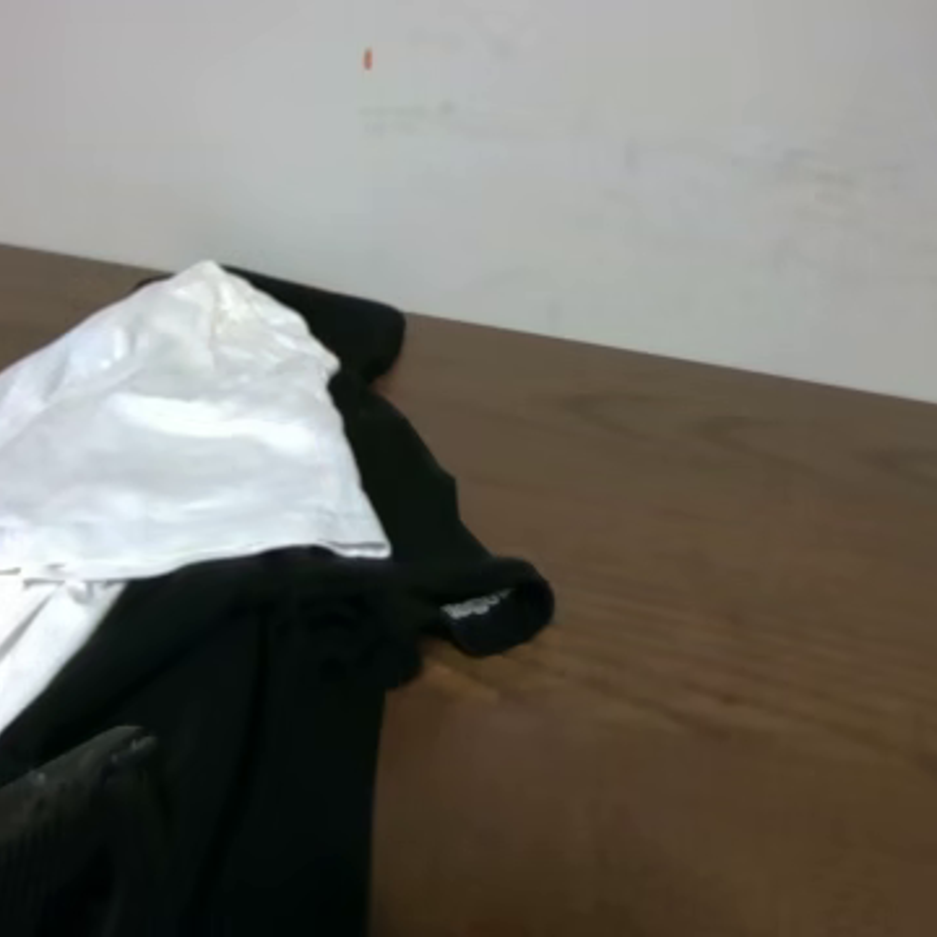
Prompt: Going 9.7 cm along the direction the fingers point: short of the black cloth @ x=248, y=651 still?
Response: yes

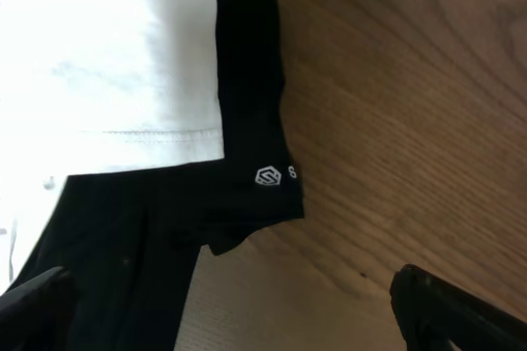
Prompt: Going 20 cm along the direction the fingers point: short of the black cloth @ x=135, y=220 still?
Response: no

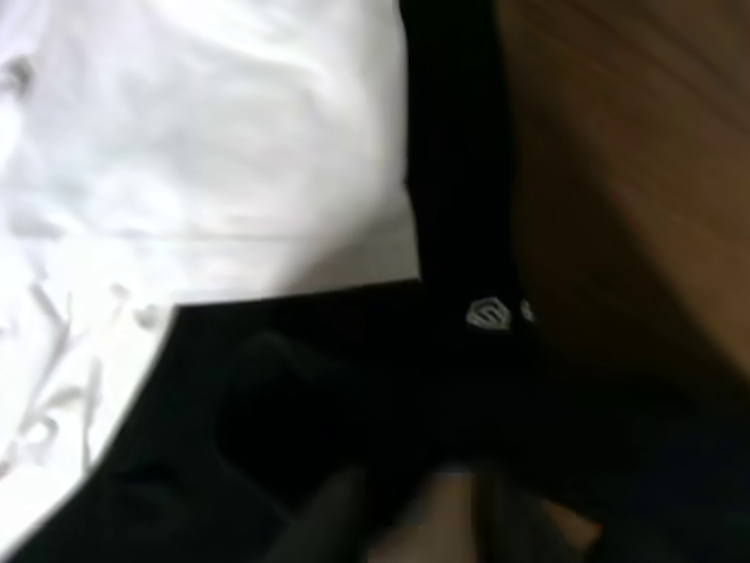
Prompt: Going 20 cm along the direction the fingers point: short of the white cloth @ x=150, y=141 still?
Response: no

